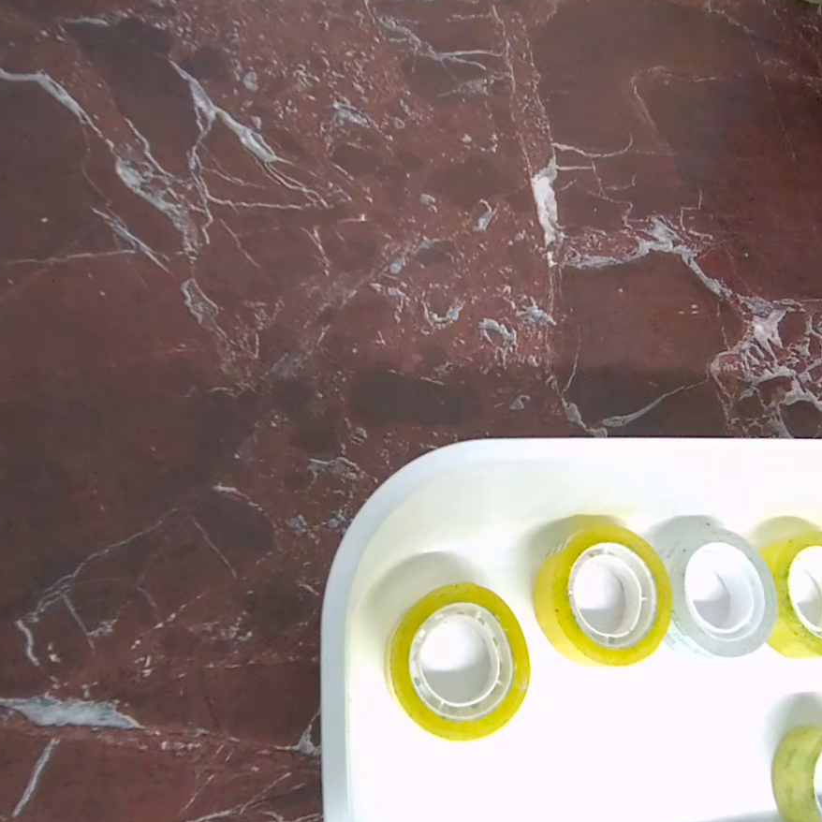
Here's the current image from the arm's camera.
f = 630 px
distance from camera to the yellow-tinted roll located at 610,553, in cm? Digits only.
23.9
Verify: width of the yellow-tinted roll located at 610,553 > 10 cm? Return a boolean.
False
